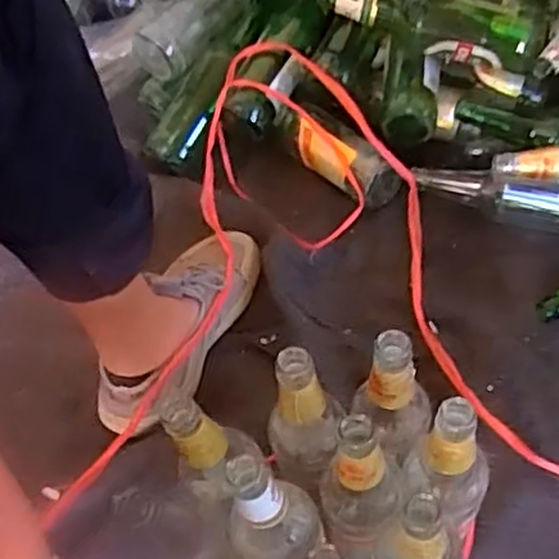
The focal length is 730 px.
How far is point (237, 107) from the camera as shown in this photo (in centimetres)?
93.3

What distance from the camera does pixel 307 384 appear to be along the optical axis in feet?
1.737

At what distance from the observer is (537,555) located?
65.7cm

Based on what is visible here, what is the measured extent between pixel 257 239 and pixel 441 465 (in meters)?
0.438

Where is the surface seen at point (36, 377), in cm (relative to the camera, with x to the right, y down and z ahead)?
(-27.4, 11.6, 86.7)

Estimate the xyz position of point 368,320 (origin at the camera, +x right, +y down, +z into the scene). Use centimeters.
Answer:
(10.1, 4.9, 81.8)

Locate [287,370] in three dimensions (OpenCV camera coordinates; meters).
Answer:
(0.007, 0.067, 0.526)

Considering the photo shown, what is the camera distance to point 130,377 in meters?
0.746

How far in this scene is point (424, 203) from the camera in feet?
2.996

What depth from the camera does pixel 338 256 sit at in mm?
881

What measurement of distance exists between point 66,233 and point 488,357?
45.3 centimetres

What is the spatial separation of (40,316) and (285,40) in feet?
1.504

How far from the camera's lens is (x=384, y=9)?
0.852m

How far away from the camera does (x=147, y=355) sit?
0.755m

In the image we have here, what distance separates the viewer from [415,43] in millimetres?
865
